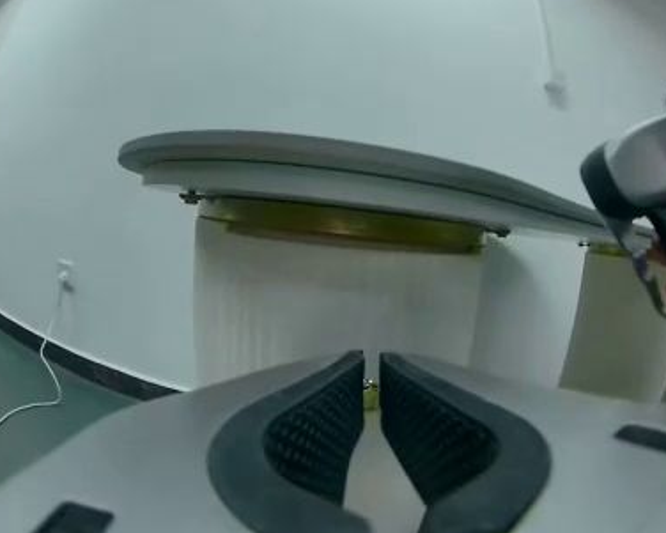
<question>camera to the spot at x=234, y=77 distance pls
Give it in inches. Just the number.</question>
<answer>28.7</answer>
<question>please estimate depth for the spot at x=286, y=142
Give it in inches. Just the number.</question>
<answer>4.3</answer>
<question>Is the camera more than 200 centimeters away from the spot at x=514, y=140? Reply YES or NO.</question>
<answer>NO</answer>
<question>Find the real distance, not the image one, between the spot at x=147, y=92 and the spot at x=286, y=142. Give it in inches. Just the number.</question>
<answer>42.1</answer>
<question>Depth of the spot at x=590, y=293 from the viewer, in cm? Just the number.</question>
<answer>47.6</answer>
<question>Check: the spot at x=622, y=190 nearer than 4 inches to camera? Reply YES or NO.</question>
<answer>YES</answer>
